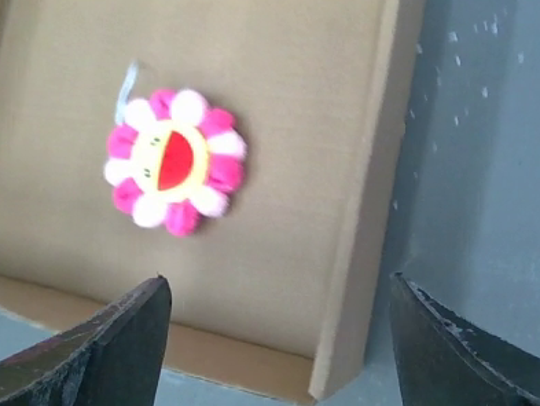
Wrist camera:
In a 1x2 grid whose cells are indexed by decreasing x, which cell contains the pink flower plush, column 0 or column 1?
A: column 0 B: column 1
B
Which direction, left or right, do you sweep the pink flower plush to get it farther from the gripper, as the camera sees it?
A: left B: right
A
